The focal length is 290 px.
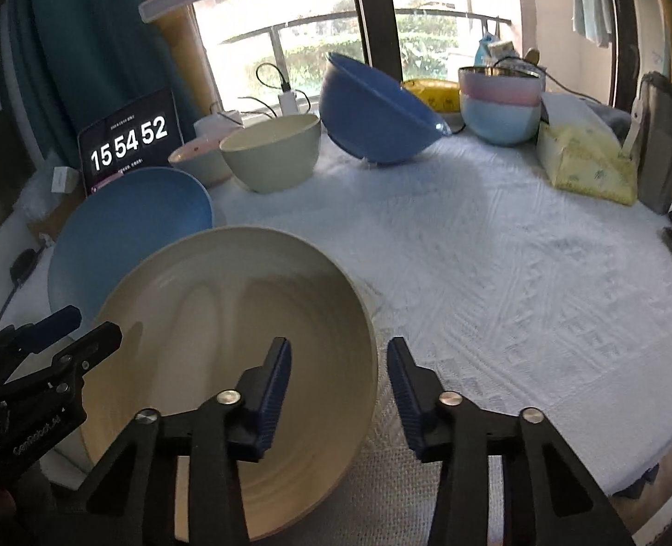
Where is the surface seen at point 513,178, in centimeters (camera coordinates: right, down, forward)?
(19.0, -10.0, 24.9)

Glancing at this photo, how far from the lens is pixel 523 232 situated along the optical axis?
19.3 cm

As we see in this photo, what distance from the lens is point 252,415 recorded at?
71 mm

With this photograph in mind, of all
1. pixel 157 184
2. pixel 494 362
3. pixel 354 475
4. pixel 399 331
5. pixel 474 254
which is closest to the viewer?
pixel 354 475

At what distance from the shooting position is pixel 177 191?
0.244 m

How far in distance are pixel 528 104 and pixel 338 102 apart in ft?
0.758

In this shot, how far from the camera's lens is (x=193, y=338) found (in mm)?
173

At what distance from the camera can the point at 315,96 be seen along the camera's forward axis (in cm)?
174.7

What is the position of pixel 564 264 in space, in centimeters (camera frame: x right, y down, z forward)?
(16.8, -0.5, 16.1)

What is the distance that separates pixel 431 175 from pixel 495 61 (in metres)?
0.297

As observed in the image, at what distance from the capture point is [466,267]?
0.595ft

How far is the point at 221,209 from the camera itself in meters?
0.300

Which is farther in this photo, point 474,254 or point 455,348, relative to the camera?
point 474,254

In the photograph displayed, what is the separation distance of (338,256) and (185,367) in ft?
0.443

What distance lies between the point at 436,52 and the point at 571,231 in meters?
2.103

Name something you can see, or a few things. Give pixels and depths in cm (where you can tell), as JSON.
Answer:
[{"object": "pinkish bowl", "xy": [194, 153]}, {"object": "pale green bowl", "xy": [273, 156], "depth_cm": 25.7}, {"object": "white textured cloth", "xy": [503, 254], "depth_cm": 18.2}, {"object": "tilted dark blue bowl", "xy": [379, 114], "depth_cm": 22.2}]

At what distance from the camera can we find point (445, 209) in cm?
23.1

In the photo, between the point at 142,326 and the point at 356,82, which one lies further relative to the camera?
the point at 356,82
